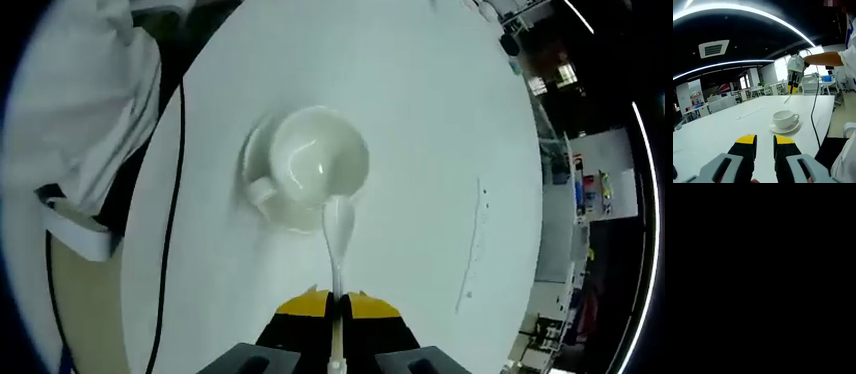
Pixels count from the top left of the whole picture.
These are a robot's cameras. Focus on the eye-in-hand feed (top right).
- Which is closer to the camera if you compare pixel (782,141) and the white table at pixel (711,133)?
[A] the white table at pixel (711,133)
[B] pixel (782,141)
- [B] pixel (782,141)
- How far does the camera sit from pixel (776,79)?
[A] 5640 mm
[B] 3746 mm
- [A] 5640 mm
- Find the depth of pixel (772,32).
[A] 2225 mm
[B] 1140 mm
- [A] 2225 mm
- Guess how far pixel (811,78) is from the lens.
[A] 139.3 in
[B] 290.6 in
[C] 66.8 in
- [C] 66.8 in
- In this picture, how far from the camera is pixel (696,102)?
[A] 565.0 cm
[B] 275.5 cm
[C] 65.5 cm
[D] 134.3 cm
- [B] 275.5 cm
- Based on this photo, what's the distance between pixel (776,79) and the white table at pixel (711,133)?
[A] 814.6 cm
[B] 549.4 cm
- [B] 549.4 cm
